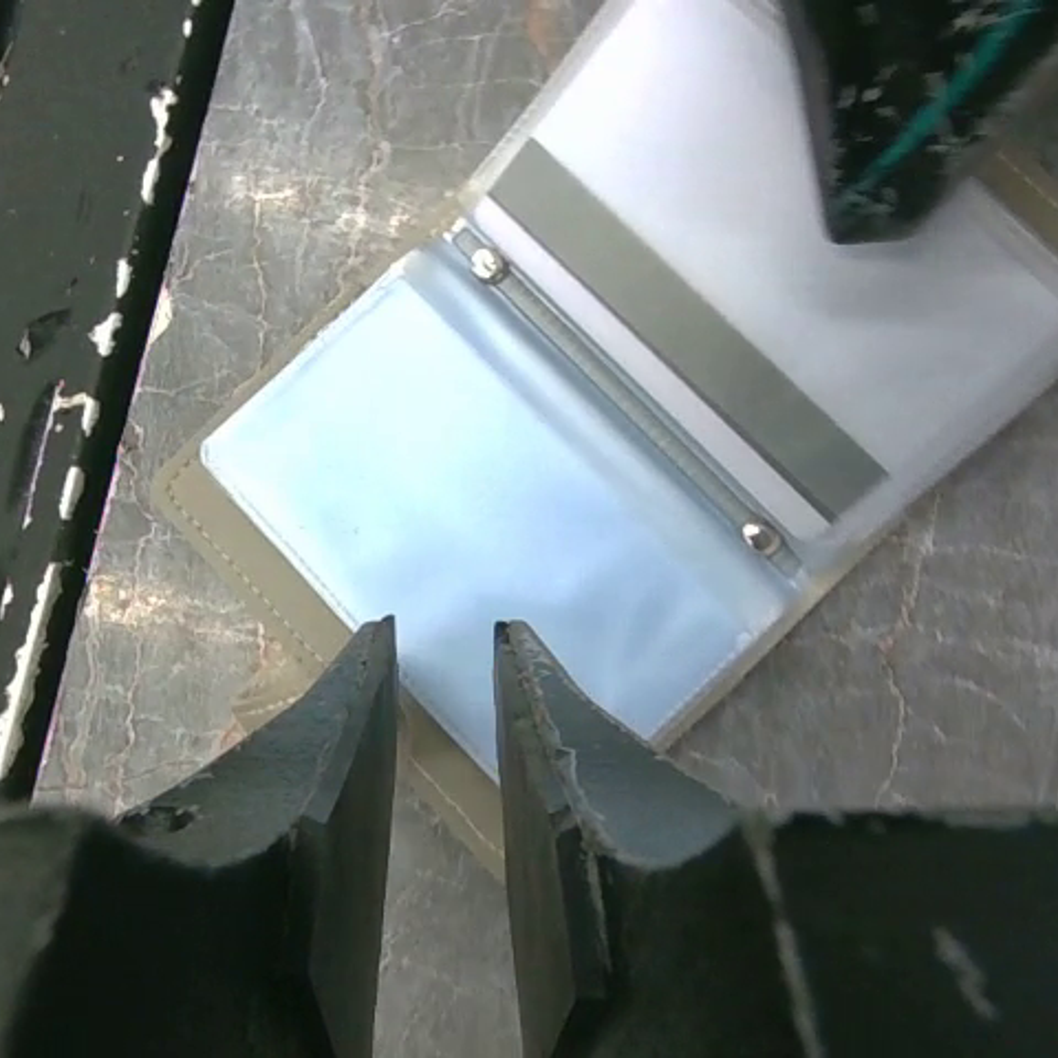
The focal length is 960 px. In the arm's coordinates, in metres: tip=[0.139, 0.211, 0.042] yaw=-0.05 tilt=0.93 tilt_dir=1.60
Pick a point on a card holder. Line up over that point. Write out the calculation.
Card holder: pixel (605, 430)
Where the gripper would land: (460, 628)
Error right in the image ≈ 0.026 m
Error up in the image ≈ 0.035 m
Image right, in the arm's axes = (cos(yaw), sin(yaw)) = (cos(-0.05), sin(-0.05)) = (0.999, -0.050)
Image up, in the arm's axes = (-sin(yaw), cos(yaw)) = (0.050, 0.999)
Move = error right * image right + error up * image up = 0.026 * (0.999, -0.050) + 0.035 * (0.050, 0.999) = (0.028, 0.034) m
Goal = tip + move = (0.139, 0.211) + (0.028, 0.034) = (0.167, 0.245) m
Length of the move = sqrt(0.028^2 + 0.034^2) = 0.044 m
Lined up to begin with (within 0.02 m)? 0.044 >= 0.02, so no
